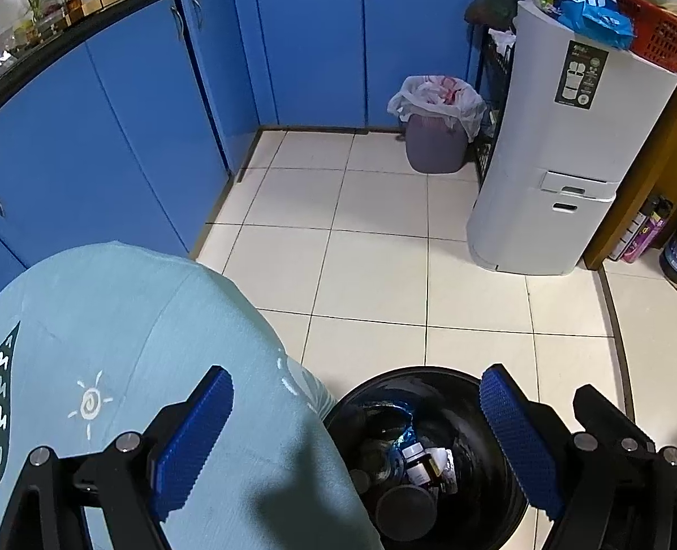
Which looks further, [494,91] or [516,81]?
[494,91]

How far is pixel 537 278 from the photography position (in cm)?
92.2

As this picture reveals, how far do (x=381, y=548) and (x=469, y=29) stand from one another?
1.325 meters

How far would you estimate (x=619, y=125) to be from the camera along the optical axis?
486mm

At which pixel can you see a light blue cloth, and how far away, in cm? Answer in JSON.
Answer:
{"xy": [130, 370], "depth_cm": 20.8}

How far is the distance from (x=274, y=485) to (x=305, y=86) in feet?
4.502

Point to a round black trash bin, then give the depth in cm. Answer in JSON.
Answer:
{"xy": [476, 535], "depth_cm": 28.4}

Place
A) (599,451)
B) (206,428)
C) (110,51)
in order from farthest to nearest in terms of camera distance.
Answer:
1. (110,51)
2. (206,428)
3. (599,451)

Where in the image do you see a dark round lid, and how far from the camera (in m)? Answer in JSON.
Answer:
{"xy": [407, 507], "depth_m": 0.395}

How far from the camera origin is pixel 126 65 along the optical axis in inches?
22.65

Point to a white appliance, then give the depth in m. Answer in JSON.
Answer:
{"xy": [566, 156], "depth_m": 0.595}

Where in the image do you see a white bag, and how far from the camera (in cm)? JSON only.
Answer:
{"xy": [419, 96], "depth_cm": 100.4}

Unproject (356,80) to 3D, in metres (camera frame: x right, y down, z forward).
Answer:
(0.059, -0.739, 1.172)

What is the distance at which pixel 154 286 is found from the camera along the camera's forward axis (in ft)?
0.816

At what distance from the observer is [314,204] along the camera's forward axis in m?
1.152

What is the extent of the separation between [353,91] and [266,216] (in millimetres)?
596

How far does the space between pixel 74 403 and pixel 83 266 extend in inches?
5.48

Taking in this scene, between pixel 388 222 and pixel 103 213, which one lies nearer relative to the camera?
pixel 103 213

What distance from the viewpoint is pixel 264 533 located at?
5.77 inches

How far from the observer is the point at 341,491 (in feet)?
0.523

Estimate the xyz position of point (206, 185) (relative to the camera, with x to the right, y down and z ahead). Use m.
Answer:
(-0.436, -0.293, 1.064)

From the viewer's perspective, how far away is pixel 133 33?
555 mm
